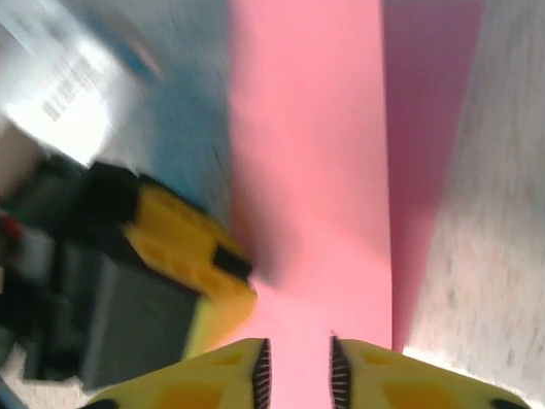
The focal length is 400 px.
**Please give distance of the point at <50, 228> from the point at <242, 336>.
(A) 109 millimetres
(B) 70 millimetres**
A

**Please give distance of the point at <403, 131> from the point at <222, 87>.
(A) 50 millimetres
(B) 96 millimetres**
B

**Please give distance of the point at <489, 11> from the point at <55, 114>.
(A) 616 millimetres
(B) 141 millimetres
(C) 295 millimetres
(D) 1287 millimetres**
B

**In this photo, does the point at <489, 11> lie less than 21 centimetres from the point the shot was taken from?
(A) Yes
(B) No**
A

